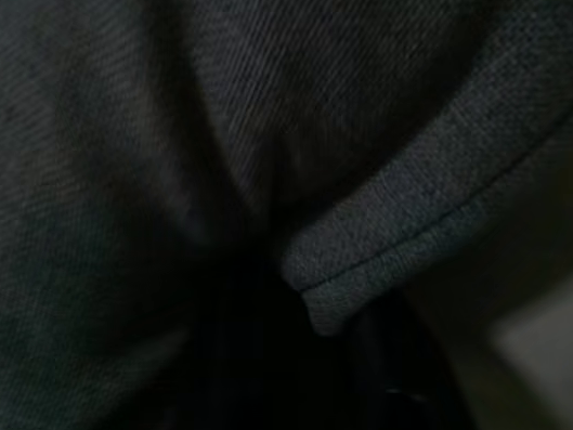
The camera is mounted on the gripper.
1. Camera-to-spot at [159, 120] range in cm? Leave out the unit.
5.4
2. does the spot at [114, 392] sit closer to the lens than the spot at [178, 87] does
(Y/N)
N
3. Tell me the distance from the camera to the spot at [393, 240]. (in cm) Leave out the unit.
6.4
